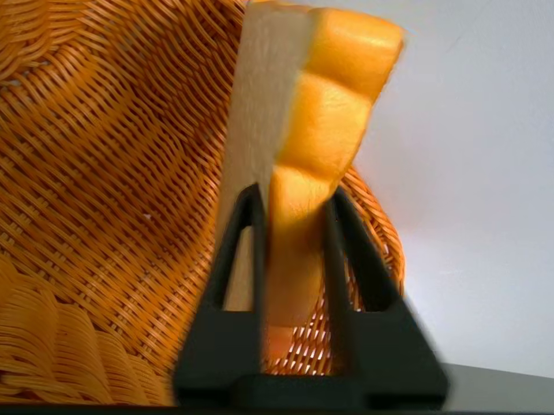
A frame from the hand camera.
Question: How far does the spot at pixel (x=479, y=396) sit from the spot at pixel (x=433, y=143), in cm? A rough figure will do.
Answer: 30 centimetres

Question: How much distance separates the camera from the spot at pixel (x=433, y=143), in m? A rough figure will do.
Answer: 0.23 metres

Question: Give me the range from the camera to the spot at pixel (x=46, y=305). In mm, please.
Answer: 156 millimetres

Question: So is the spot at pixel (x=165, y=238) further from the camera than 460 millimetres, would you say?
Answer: no

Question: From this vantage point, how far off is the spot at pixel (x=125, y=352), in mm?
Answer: 195 millimetres

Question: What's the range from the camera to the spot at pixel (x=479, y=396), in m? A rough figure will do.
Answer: 0.39 metres

